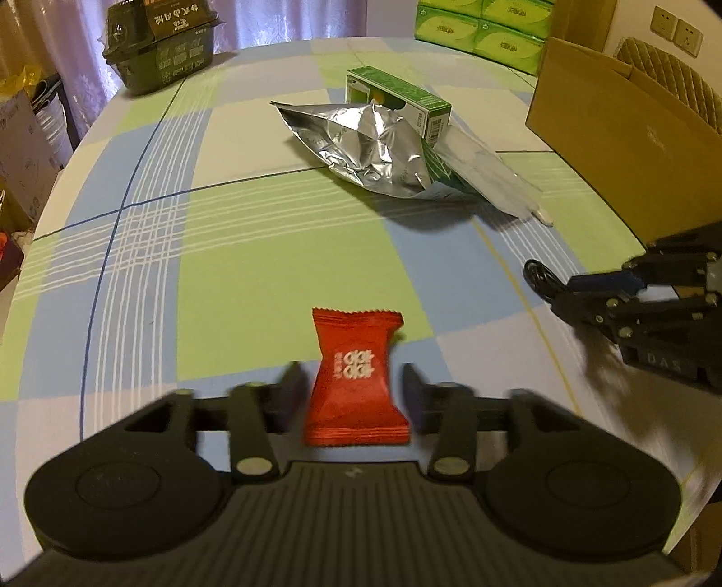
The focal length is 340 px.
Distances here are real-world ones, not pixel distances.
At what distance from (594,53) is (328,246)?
0.417 metres

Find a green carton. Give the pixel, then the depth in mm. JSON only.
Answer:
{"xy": [401, 97], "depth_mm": 249}

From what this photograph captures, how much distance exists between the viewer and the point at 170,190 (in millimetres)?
255

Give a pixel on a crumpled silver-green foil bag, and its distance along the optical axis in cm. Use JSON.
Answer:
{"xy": [370, 144], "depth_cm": 23.3}

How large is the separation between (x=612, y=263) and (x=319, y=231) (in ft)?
0.792

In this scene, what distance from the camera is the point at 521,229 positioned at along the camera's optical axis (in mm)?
238

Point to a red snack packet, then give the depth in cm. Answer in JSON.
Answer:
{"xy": [356, 375], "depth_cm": 14.3}

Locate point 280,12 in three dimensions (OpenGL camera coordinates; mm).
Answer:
(-306, 1136, -1014)

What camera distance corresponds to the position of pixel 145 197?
9.89 inches

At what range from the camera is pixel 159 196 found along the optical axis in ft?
0.824

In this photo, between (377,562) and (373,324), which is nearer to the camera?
(377,562)

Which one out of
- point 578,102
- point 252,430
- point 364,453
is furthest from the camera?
point 578,102

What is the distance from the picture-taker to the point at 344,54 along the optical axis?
461mm

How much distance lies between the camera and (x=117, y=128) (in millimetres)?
335

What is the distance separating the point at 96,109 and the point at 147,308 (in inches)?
61.06

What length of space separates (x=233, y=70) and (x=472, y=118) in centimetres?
37.0

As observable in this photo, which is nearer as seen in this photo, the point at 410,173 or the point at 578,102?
the point at 410,173

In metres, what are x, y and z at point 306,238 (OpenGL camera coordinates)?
(-0.033, 0.034, -0.225)

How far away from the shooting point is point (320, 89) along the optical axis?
37.0 cm

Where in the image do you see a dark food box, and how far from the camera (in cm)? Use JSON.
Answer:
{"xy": [163, 45], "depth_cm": 33.6}

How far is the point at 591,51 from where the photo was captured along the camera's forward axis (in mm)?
259

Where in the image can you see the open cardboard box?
[632,135]
